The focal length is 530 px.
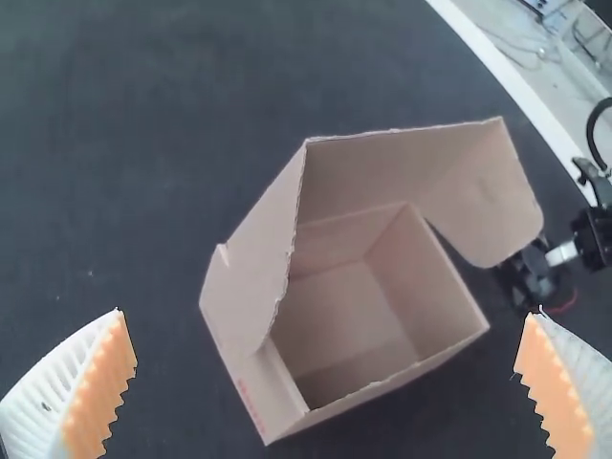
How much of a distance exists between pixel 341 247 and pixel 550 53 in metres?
4.254

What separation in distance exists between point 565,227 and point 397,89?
31.0cm

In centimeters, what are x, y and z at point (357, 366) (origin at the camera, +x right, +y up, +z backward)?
(2.3, -10.7, -43.4)

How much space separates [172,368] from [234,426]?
0.210 feet

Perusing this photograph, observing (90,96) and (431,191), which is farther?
(90,96)

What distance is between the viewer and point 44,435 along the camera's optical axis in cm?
8.1

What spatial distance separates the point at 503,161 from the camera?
346mm

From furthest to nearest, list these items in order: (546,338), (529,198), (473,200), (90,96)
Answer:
(90,96) > (473,200) > (529,198) > (546,338)

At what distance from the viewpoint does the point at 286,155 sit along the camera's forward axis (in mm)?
549

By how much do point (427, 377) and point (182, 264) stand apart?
0.778 ft

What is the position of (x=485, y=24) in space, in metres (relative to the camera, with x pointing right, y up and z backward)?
(1.210, 1.670, -3.633)

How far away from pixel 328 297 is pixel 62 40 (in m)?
0.447

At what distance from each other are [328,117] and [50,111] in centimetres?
32.7

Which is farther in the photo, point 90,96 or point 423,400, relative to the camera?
point 90,96

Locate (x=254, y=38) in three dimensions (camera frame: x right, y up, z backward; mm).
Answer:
(-101, 269, -659)

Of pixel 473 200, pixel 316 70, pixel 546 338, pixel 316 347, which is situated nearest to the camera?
pixel 546 338

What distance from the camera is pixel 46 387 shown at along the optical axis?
0.303ft

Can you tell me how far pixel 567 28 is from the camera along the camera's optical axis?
412.6cm

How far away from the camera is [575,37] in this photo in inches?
170.17

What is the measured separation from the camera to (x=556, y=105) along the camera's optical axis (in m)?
3.265

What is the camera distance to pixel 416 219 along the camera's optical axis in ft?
1.401

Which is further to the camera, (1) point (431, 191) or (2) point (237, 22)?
(2) point (237, 22)

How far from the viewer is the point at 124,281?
1.302 ft
